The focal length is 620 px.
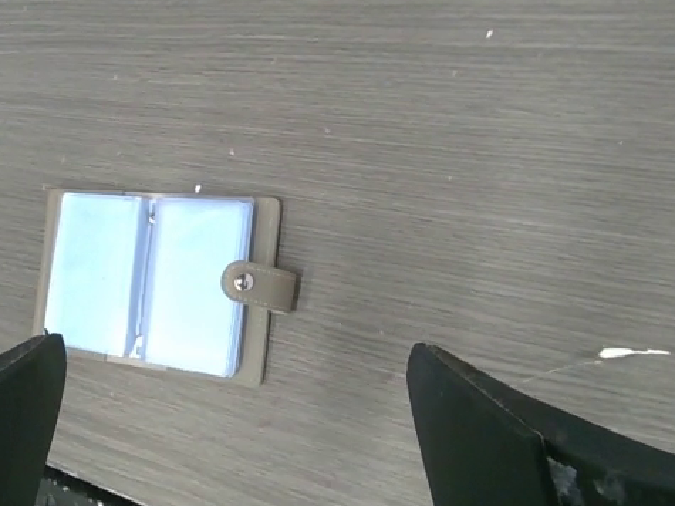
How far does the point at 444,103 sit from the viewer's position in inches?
12.78

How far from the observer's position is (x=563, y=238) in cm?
30.4

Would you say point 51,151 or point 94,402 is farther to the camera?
point 51,151

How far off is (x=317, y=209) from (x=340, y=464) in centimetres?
13.5

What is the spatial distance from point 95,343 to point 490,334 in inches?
8.74

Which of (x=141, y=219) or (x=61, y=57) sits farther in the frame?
(x=61, y=57)

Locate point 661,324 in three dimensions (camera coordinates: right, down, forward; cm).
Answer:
(14.0, 3.2, 29.1)

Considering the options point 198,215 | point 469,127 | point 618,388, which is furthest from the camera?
point 198,215

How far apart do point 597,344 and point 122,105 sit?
0.964 feet

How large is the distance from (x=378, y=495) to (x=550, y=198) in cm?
16.7

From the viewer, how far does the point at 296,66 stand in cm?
34.7

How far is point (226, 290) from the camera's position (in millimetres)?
307

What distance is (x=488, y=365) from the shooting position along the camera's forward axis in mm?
306

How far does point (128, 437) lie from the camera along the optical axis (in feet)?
1.148

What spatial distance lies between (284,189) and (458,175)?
0.091 m

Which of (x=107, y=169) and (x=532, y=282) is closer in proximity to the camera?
(x=532, y=282)

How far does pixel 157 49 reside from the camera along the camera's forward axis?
1.217 feet

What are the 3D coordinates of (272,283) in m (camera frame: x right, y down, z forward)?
(-0.034, 0.016, 0.314)

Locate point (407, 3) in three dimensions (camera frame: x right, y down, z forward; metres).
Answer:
(0.035, -0.129, 0.335)

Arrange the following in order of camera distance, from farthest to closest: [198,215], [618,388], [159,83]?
[159,83] > [198,215] > [618,388]

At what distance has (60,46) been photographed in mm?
390

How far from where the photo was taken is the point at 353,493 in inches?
12.40
